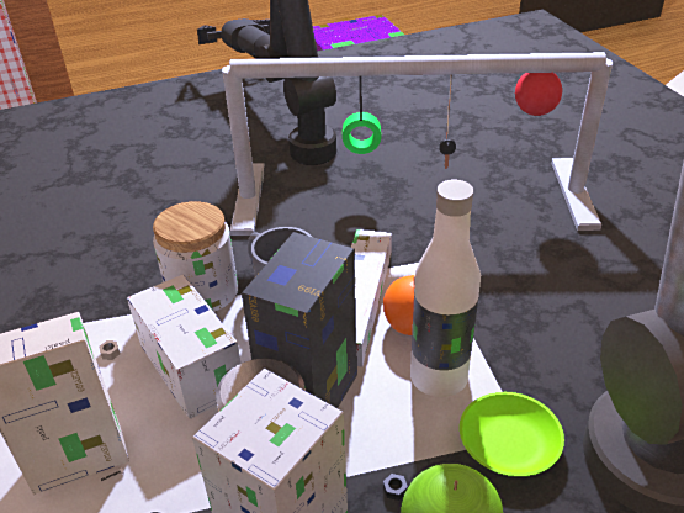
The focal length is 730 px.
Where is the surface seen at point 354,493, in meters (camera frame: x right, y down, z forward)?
(0.011, 0.213, 0.654)

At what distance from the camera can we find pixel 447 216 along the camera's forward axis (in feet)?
2.019

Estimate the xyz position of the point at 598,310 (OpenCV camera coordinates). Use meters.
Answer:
(0.290, 0.061, 0.828)

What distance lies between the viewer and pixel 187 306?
74.4 cm

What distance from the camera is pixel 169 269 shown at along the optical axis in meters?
0.797

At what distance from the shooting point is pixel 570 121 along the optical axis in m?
1.160

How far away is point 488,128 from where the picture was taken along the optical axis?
1149 mm

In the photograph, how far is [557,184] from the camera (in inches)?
40.36

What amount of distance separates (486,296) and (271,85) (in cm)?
62.4

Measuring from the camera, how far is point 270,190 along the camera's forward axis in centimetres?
103.3

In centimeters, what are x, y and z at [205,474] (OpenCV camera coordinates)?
(-9.5, 15.1, 50.6)

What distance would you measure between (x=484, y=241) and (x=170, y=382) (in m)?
0.431

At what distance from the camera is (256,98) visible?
1.250 metres

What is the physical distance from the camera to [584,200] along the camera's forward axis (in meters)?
0.973
